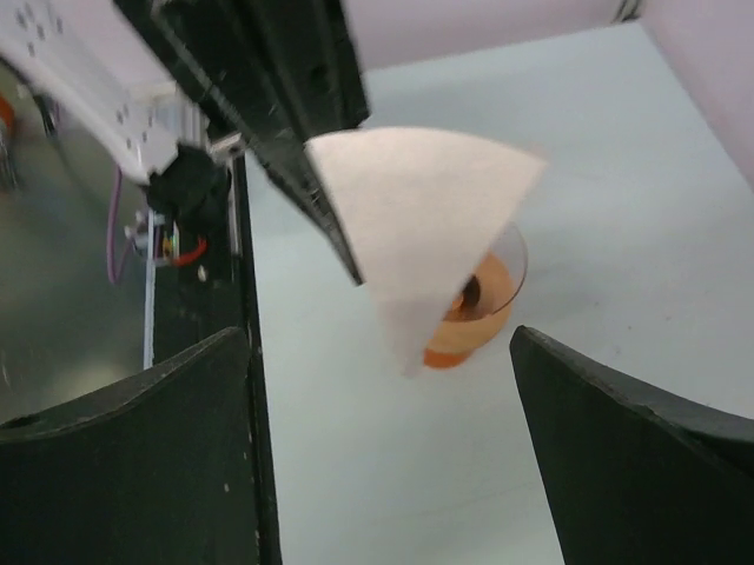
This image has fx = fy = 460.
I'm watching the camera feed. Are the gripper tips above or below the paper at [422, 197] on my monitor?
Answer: In the camera image, the gripper tips are below the paper at [422, 197].
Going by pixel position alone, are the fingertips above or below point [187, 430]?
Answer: In the picture, the fingertips are above point [187, 430].
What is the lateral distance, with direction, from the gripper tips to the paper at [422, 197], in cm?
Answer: 1.6 centimetres to the right.
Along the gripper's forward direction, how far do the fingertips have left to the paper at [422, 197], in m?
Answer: Something like 0.052 metres.
